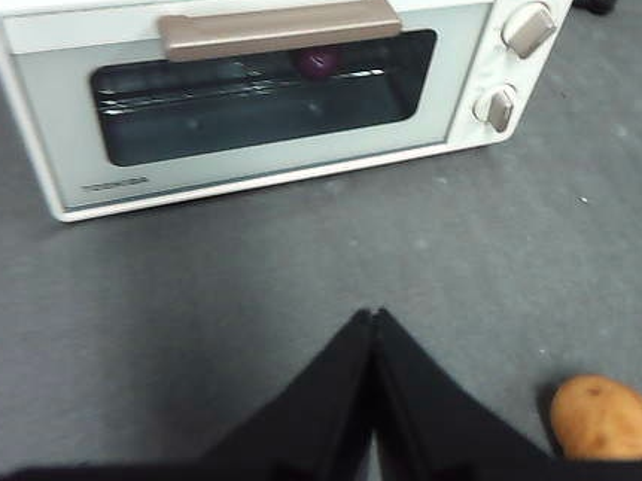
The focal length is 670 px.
[request] For point x=164, y=109 and point x=237, y=5, whose distance to the camera is larger? Format: JSON
[reply] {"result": "point x=164, y=109"}
[request] How far would I have to move to get from point x=346, y=402 to point x=240, y=249 in a straight line? I need it in cm. Format: JSON
[reply] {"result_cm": 42.9}
[request] Find the real distance, not the image one, between point x=510, y=234 and point x=145, y=200. I need it in cm. Format: JSON
[reply] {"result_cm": 28.6}
[request] camera distance: point x=510, y=234 less than point x=346, y=402? Format: JSON
[reply] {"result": false}
